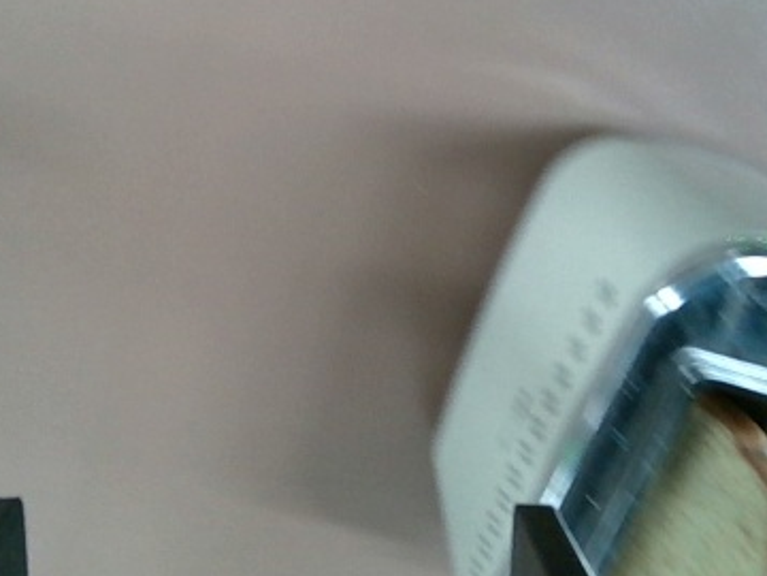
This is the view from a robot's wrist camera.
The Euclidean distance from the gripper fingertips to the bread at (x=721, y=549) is 21 cm.
